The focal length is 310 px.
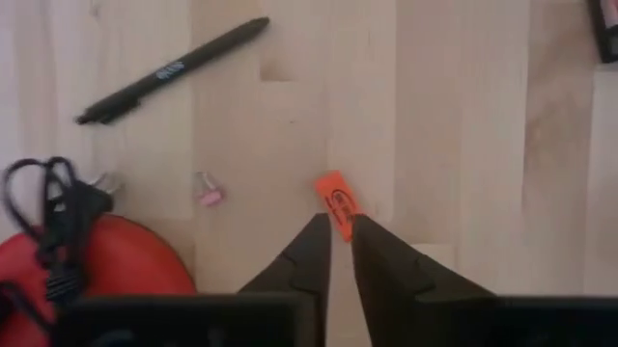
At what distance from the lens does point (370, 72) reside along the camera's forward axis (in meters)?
0.215

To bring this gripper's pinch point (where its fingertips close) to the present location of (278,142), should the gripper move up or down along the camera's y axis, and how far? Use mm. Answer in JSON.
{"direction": "up", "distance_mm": 40}

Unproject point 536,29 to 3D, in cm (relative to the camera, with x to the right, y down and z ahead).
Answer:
(16.0, -10.0, 21.7)

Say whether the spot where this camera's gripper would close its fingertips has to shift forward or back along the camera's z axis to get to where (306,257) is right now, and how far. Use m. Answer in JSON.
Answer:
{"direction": "back", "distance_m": 0.042}

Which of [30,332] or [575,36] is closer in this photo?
[30,332]

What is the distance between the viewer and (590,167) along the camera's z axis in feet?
0.736

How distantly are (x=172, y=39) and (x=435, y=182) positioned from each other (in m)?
0.206

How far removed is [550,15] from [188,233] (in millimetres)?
295

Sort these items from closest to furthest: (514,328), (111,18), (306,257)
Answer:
(514,328), (306,257), (111,18)

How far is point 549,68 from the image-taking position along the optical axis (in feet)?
0.718

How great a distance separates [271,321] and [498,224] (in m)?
0.238

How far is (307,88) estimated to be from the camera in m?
0.215

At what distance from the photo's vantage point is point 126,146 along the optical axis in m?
0.213

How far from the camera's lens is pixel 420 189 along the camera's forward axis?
221mm

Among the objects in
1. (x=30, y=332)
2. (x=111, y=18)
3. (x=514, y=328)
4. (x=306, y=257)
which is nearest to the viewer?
(x=514, y=328)

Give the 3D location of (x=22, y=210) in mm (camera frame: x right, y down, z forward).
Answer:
(-197, 26, 214)

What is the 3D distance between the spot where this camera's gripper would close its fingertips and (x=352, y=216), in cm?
11.2

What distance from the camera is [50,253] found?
174 millimetres

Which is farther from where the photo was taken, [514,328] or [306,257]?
[306,257]

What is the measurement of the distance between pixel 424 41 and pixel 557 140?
4.71 inches

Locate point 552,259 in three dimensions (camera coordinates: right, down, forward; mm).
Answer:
(179, 64, 228)

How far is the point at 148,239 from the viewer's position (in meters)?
0.203

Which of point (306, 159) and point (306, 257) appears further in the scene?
point (306, 159)

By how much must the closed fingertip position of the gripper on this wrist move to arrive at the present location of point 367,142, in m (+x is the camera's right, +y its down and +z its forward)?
(0.031, -0.040, 0.109)

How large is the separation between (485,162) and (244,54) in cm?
18.4

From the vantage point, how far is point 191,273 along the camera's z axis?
0.720 ft

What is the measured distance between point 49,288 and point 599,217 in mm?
362
